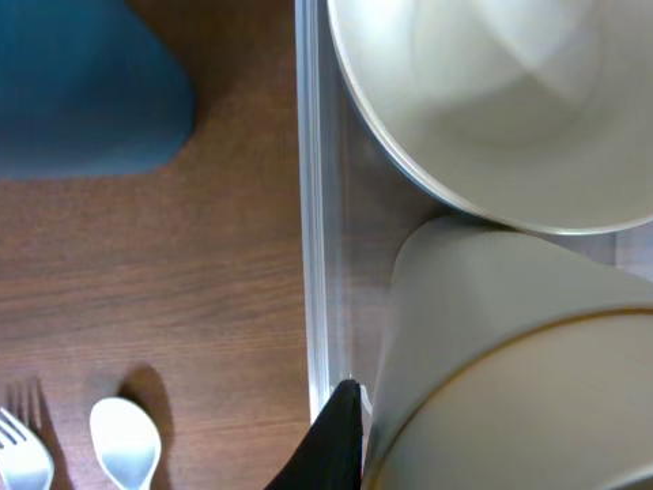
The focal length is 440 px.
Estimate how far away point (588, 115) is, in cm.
21.7
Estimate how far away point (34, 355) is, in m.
0.23
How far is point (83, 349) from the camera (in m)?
0.23
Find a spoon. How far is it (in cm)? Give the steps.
Pixel: (127, 440)
Edge pixels: (95, 449), (159, 438)
Span in the image = √((159 - 95)² + (449 - 438)²) = 65 px
Real span ≈ 3.3 cm
Distance = focal length · real span / span in the image = 440 · 3.3 / 65 = 22.3 cm
